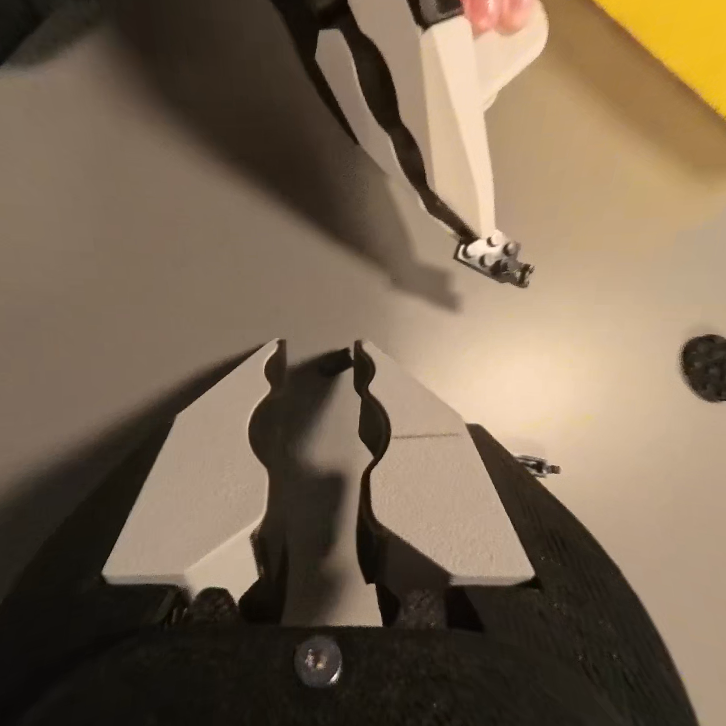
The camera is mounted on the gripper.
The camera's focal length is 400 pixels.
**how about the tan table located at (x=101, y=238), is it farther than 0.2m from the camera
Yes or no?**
no

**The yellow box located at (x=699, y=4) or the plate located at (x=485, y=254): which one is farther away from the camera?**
the yellow box

